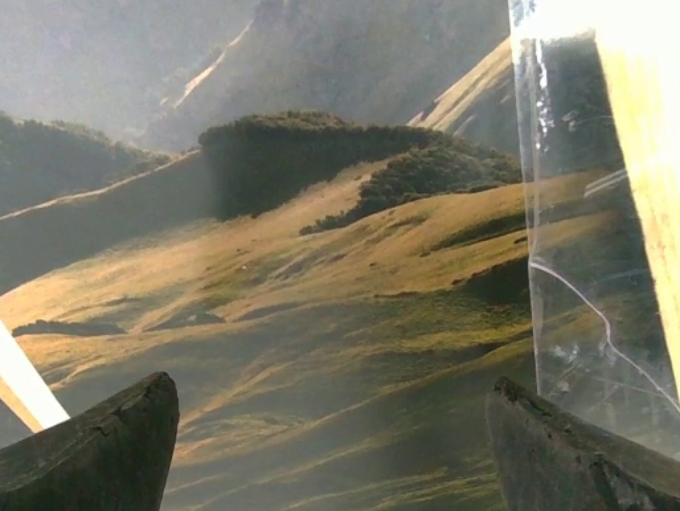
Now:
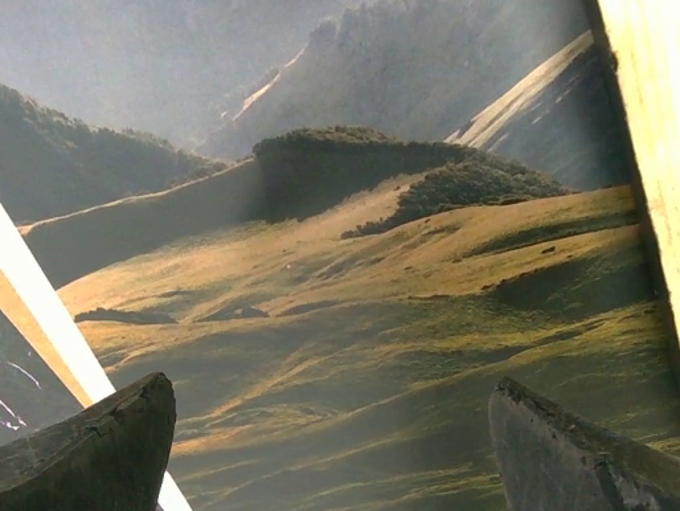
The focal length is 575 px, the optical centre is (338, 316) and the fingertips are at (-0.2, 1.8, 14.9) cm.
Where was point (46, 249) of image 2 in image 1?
out of view
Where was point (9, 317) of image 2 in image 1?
out of view
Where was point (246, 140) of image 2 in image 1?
[191, 130]
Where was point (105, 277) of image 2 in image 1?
[43, 286]
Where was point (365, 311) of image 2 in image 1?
[329, 312]
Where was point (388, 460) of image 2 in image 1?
[360, 468]
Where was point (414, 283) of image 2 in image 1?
[379, 280]
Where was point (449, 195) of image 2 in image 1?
[414, 183]
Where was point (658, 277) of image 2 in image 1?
[640, 264]
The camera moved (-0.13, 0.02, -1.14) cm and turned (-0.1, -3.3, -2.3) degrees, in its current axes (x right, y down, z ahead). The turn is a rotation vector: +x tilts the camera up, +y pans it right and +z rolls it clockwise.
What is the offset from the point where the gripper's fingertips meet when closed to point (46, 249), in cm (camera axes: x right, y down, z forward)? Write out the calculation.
In image 1: out of view, so can't triangulate
Depth ≈ 17.2 cm
Right of the camera = (x - centre x) * depth / focal length = (46 - 338) * 17.2 / 575 = -8.7 cm
Down from the camera = (y - centre y) * depth / focal length = (249 - 316) * 17.2 / 575 = -2.0 cm
Offset = (right, down, depth) - fingertips = (-8.7, -2.0, 17.2) - (-0.2, 1.8, 14.9) = (-8.5, -3.8, 2.3) cm
Between the fingers? no
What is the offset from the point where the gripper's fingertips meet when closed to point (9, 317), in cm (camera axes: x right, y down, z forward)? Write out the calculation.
In image 1: out of view, so can't triangulate
Depth ≈ 19.4 cm
Right of the camera = (x - centre x) * depth / focal length = (9 - 338) * 19.4 / 575 = -11.1 cm
Down from the camera = (y - centre y) * depth / focal length = (317 - 316) * 19.4 / 575 = 0.0 cm
Offset = (right, down, depth) - fingertips = (-11.1, 0.0, 19.4) - (-0.2, 1.8, 14.9) = (-10.9, -1.8, 4.5) cm
Between the fingers? no
